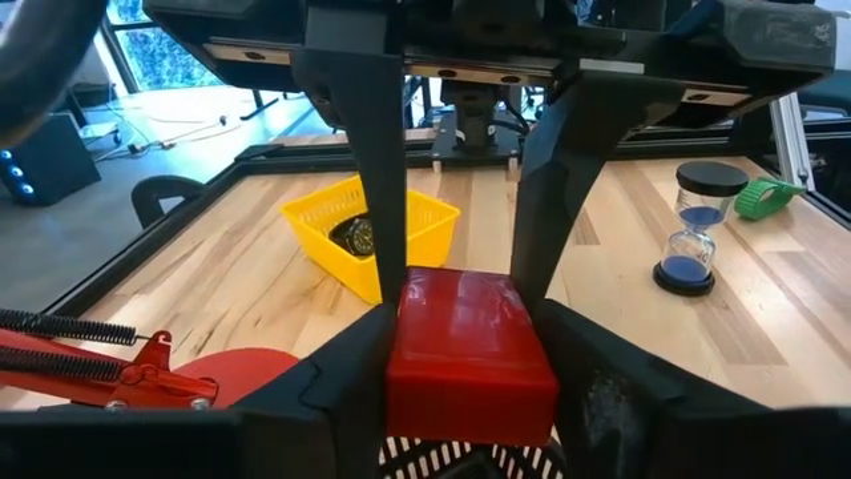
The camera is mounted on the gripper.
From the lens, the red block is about 0.084 metres away.
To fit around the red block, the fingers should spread 0.033 metres.
